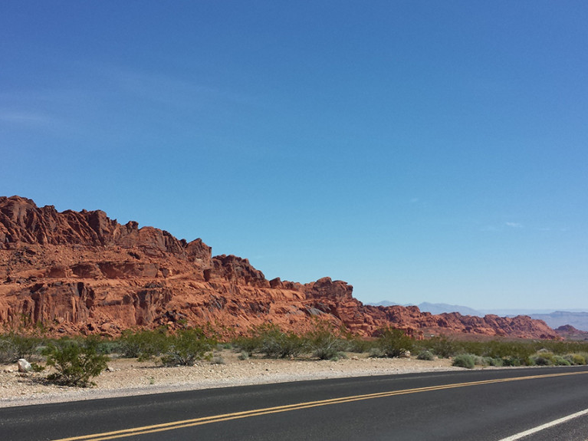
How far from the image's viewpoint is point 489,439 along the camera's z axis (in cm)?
809

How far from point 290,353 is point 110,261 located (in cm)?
5452

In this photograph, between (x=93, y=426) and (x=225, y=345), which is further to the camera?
(x=225, y=345)

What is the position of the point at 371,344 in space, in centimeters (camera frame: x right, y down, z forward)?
(591, 949, 3778)

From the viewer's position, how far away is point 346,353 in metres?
34.4

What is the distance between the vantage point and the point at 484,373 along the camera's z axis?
68.5 ft

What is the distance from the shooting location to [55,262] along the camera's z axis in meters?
77.9

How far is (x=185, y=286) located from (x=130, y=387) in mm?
64719

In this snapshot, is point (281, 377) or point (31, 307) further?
point (31, 307)

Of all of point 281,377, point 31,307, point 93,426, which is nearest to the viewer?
point 93,426

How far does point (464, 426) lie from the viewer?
912 centimetres

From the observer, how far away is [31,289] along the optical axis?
2468 inches

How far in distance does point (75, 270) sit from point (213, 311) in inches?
843

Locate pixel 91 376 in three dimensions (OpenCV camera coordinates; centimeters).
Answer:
(-689, 530, 1684)

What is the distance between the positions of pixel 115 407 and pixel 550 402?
1042cm

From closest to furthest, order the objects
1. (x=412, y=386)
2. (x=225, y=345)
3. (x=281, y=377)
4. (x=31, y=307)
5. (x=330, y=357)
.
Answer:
1. (x=412, y=386)
2. (x=281, y=377)
3. (x=330, y=357)
4. (x=225, y=345)
5. (x=31, y=307)

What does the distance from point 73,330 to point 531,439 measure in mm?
59029

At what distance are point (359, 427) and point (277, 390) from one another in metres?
5.48

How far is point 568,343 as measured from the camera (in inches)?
2375

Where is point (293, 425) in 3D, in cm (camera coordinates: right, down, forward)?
(-1, 365, 882)

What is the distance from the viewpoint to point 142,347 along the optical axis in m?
30.1

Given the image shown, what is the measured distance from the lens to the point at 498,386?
15.4 meters

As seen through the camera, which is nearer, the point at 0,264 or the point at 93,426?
the point at 93,426
